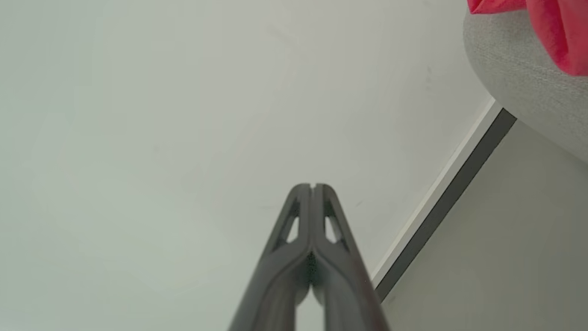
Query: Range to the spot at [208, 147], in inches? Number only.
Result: 26.6
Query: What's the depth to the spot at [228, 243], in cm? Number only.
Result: 77.1
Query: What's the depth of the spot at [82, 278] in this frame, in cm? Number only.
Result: 80.4
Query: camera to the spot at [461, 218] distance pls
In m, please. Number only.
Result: 0.750
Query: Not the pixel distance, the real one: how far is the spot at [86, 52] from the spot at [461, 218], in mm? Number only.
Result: 763
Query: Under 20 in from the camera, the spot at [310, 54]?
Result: nope
